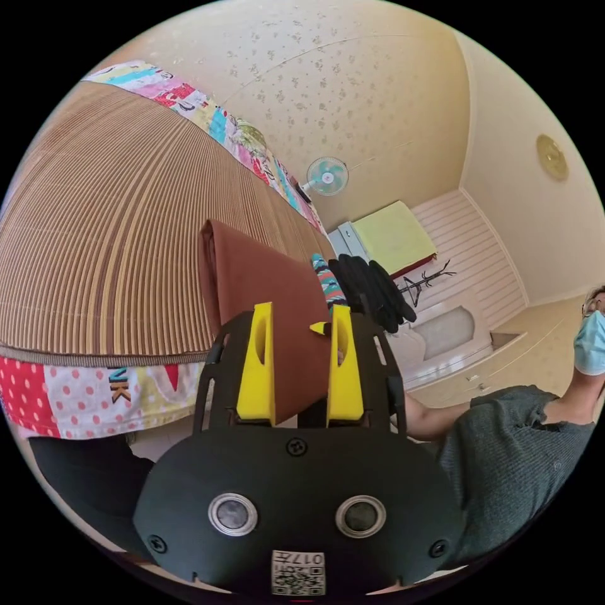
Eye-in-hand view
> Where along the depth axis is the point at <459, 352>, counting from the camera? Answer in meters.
1.828m
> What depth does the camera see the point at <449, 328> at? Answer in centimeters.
190.7cm
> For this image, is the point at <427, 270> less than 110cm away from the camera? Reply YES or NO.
NO
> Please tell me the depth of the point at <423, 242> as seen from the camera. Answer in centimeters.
185.9cm
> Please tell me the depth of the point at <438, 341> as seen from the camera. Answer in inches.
77.6in
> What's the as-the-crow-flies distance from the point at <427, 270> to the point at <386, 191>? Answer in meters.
1.165m
